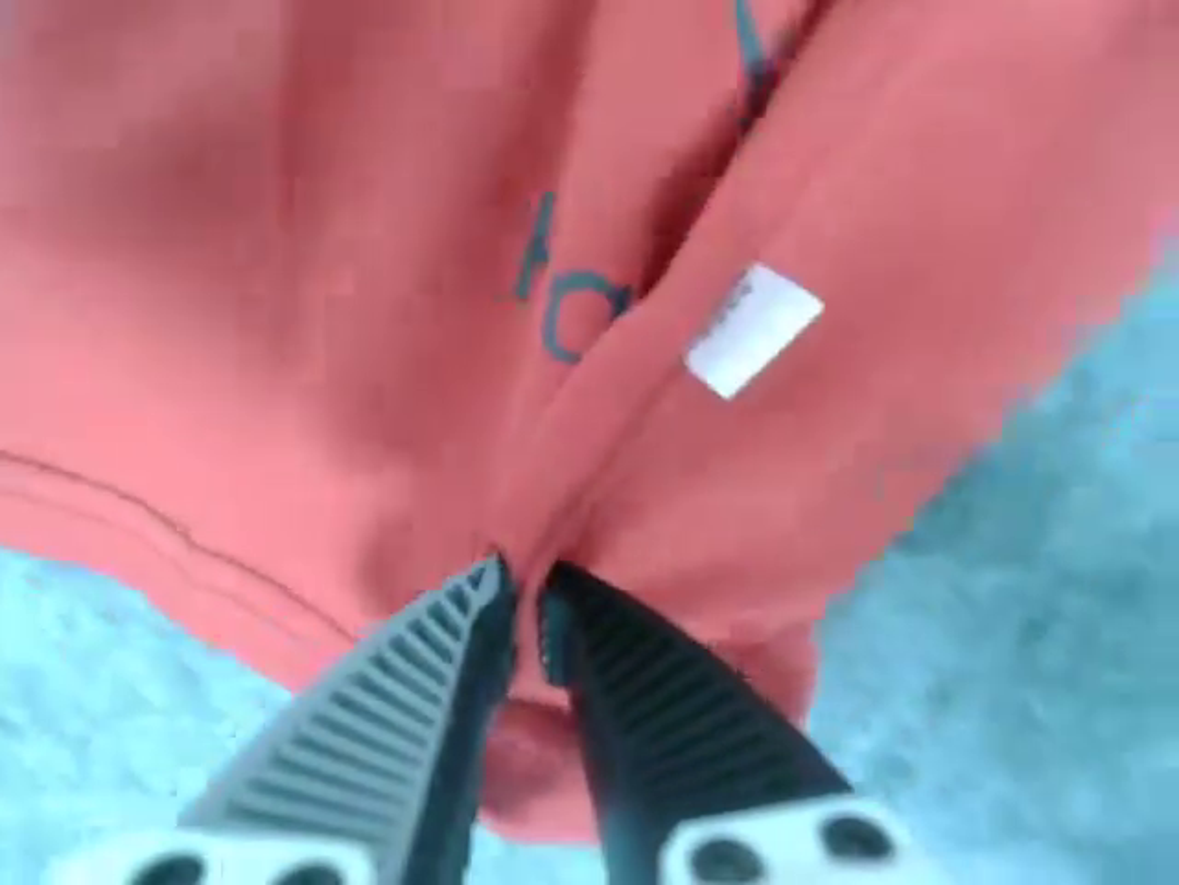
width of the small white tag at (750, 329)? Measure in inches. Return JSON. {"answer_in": 0.5}
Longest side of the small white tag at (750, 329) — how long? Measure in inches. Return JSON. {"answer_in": 0.9}
